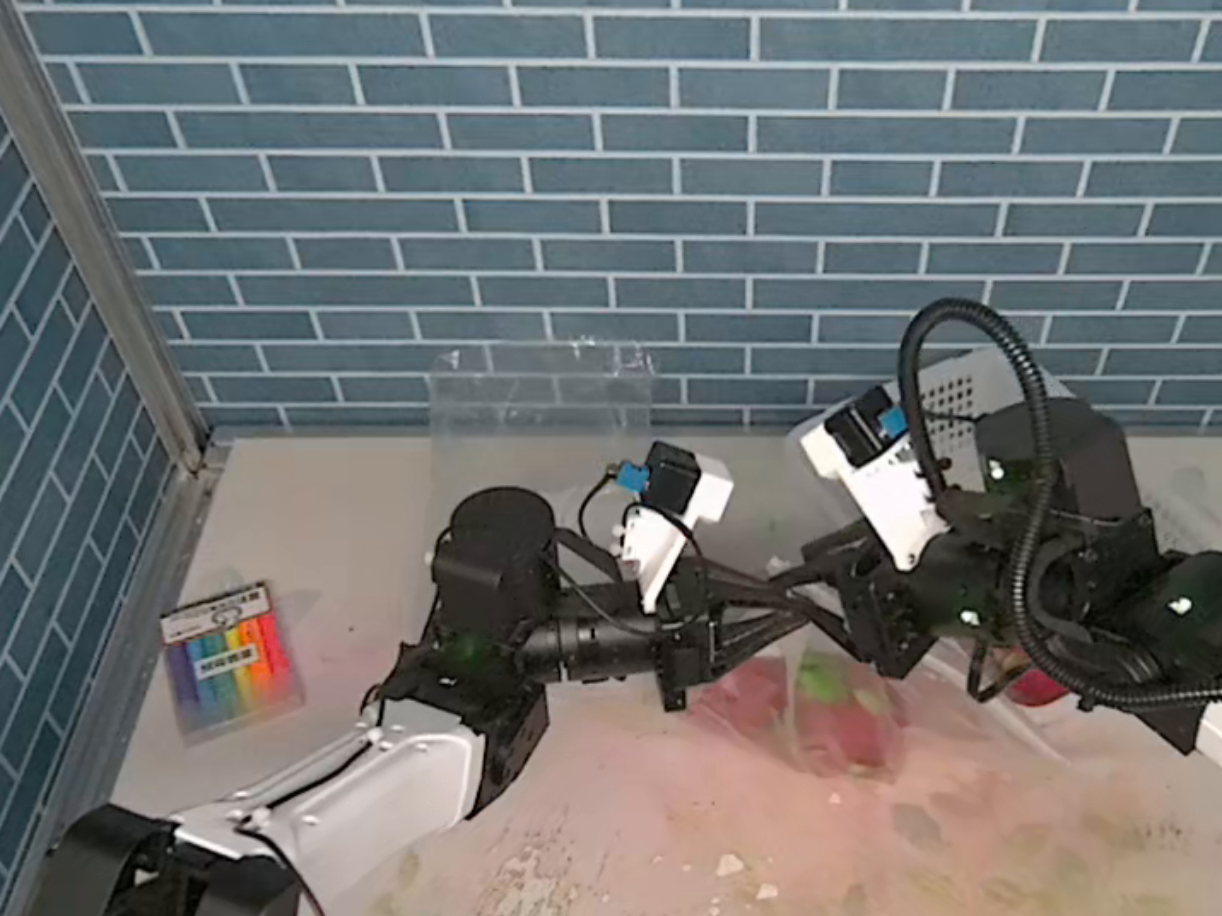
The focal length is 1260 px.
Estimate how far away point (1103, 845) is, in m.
0.957
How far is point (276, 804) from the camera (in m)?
0.536
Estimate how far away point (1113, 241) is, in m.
1.096
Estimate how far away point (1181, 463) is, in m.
1.214
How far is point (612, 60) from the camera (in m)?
0.968
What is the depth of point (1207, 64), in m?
0.972
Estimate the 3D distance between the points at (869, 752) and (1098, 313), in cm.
51.2
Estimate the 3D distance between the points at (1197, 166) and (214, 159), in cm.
81.0
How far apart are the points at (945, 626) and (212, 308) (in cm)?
81.5
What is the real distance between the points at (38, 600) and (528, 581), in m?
0.549
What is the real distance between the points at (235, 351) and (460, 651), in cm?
64.5
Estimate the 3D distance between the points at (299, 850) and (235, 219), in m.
0.748
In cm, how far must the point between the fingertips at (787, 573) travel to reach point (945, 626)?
12.6
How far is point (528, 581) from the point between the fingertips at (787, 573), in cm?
16.0
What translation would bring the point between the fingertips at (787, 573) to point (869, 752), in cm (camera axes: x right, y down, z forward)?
6.3, 12.9, 13.0
